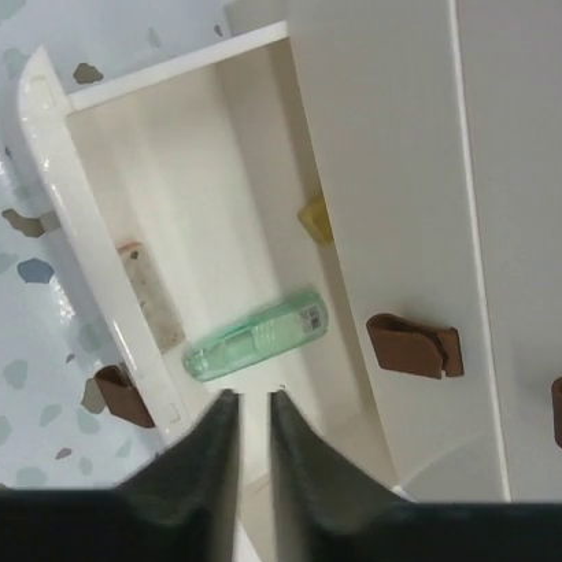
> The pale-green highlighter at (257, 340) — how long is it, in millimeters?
About 87 millimeters.
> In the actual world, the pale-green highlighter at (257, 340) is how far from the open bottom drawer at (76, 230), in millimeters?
Looks like 151 millimeters.
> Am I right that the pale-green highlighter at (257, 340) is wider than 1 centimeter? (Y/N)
Y.
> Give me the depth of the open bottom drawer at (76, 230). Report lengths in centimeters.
18.1 centimeters.
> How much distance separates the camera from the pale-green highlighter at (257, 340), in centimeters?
Estimated at 31.4 centimeters.
